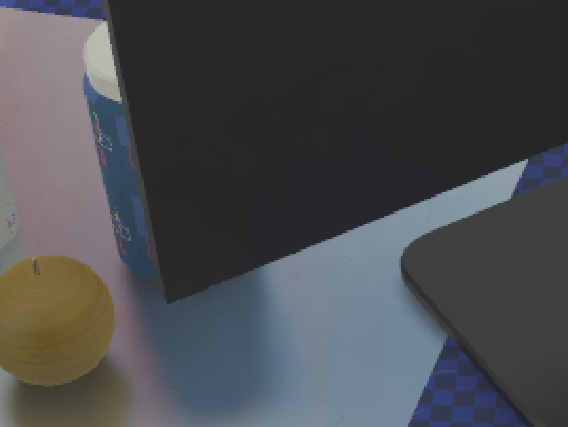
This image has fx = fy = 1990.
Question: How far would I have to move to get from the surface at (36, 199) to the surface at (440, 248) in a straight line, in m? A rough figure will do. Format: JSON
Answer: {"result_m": 0.24}

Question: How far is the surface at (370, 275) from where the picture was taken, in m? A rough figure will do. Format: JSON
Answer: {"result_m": 1.04}

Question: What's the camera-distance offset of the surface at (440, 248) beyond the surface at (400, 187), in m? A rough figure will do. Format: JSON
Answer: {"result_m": 0.14}

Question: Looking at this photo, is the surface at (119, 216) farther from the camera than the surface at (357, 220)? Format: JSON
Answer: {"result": true}

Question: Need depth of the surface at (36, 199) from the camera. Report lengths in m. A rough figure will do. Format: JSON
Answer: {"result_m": 1.12}

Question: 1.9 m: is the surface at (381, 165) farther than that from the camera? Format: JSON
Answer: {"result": false}

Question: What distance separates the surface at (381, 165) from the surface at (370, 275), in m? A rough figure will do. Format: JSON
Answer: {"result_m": 0.17}

